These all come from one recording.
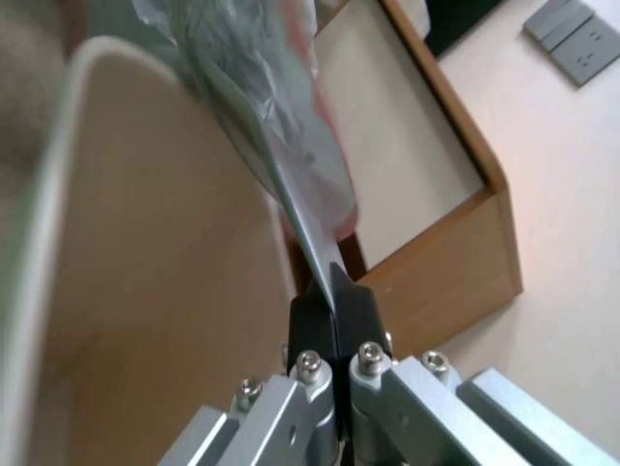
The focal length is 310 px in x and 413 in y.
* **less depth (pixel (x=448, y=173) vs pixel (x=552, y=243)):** Pixel (x=448, y=173)
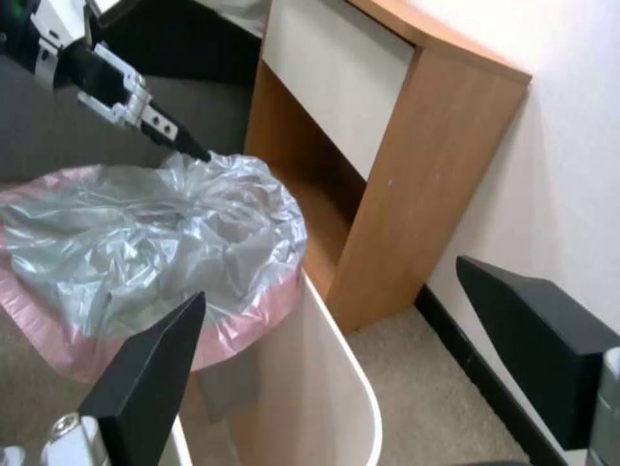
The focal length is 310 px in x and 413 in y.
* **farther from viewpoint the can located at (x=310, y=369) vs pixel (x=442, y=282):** Pixel (x=442, y=282)
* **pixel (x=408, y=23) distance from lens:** 35 centimeters
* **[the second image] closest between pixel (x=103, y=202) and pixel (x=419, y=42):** Pixel (x=103, y=202)
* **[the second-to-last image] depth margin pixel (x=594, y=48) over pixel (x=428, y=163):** 22 centimeters
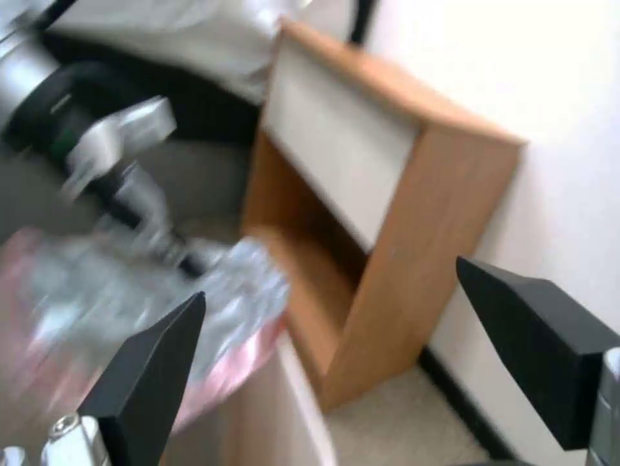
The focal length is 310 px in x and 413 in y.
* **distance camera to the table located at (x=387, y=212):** 43 centimeters
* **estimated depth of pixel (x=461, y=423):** 68 centimeters
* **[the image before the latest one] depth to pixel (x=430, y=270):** 74 centimeters
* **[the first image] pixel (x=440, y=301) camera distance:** 47 centimeters
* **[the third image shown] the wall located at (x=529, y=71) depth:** 56 centimeters
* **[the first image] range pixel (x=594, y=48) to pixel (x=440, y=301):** 50 centimeters
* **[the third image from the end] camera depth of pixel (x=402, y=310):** 45 centimeters
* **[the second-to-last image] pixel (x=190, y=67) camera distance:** 69 centimeters
